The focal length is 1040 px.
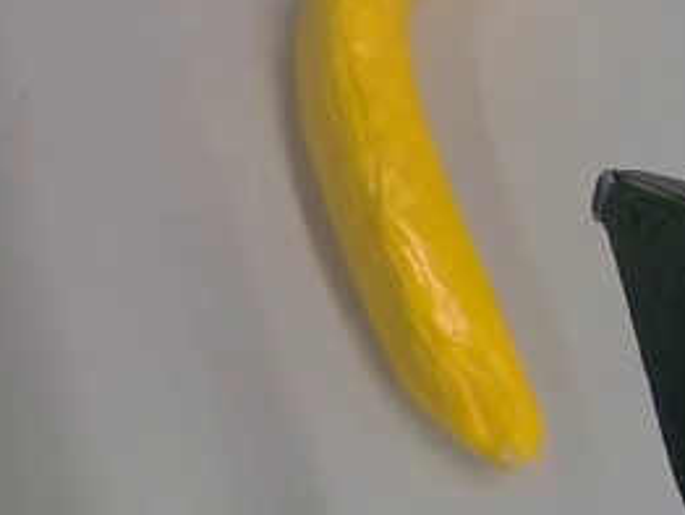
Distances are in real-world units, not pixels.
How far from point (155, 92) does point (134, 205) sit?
3.0cm

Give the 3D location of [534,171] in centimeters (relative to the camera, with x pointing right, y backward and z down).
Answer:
(4.2, -24.1, -2.0)

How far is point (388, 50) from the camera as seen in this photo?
0.225 m

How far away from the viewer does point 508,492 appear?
0.704 feet

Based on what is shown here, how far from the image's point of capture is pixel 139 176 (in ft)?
0.764

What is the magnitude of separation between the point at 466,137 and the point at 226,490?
96mm

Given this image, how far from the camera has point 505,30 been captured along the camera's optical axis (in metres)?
0.255

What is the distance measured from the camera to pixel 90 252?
225mm

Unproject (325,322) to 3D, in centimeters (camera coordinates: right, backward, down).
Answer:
(-0.4, -22.5, 1.3)

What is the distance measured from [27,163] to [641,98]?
14.4cm

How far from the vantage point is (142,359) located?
0.714 feet

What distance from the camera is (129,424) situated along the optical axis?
212 mm

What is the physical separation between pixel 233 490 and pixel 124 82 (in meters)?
0.098

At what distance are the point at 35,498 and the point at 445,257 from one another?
0.308ft

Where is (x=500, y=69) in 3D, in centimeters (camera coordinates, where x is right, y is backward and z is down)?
(3.7, -25.0, -4.5)

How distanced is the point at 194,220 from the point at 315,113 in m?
0.036

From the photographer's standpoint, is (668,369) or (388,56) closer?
(668,369)

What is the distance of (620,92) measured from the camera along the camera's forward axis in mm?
251

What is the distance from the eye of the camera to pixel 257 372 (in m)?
0.219
